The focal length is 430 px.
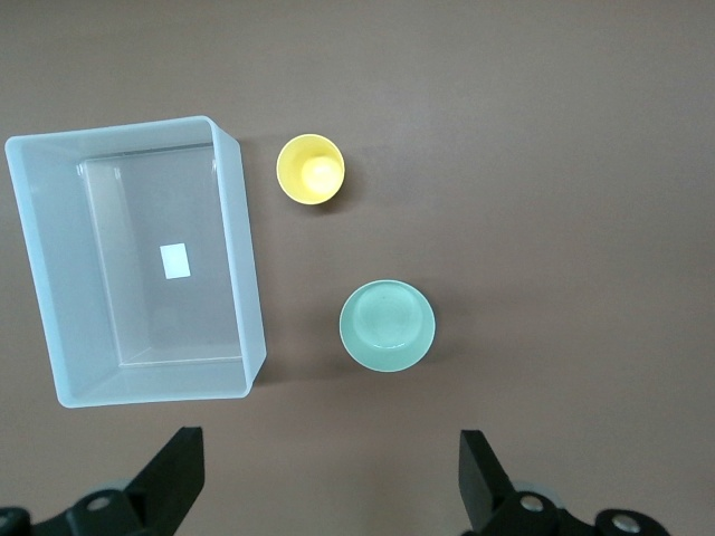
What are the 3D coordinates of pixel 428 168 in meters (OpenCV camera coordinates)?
(0.086, -0.134, 0.555)

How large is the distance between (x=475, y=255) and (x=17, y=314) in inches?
25.87

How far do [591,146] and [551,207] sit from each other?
3.44 inches

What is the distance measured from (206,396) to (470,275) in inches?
14.43

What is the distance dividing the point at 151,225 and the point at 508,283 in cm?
48.9

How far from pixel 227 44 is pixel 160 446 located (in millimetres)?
575

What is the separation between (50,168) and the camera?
0.524 meters

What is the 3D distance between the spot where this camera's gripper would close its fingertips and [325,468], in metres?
0.522

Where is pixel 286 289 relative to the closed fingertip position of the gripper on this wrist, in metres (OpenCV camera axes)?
(-0.092, -0.039, 0.430)

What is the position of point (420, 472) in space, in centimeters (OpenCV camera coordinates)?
(8.6, 29.0, 62.4)

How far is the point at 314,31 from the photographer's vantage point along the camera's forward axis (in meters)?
0.538

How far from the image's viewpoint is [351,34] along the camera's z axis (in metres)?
0.535

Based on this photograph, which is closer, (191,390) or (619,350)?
(191,390)

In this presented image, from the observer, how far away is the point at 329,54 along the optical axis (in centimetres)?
54.1

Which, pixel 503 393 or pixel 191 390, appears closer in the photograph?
pixel 191 390

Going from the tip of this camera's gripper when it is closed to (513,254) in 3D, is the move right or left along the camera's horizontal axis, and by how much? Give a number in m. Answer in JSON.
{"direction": "right", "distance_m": 0.210}

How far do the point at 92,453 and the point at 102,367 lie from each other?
0.537 feet

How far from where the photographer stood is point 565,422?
1.963 feet

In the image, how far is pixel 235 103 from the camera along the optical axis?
1.829ft

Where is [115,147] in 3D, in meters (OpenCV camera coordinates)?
(-0.307, -0.157, 0.538)

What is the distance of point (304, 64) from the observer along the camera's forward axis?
54.5 cm

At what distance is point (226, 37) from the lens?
54.5 centimetres

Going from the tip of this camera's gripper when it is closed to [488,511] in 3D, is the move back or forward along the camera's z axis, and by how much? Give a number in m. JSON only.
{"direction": "back", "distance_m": 0.051}

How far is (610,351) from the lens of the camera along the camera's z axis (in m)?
0.578
